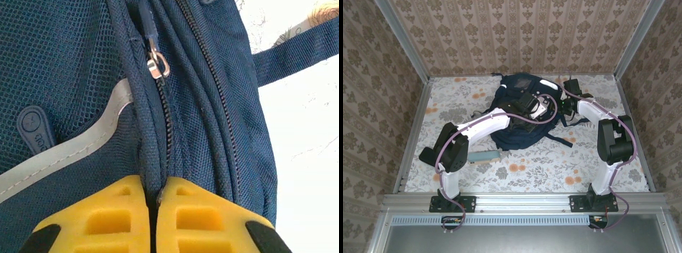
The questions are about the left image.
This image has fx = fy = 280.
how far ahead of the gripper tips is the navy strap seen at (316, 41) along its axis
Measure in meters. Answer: about 0.125 m
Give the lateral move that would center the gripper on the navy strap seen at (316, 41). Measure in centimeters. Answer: 12.0 cm to the right
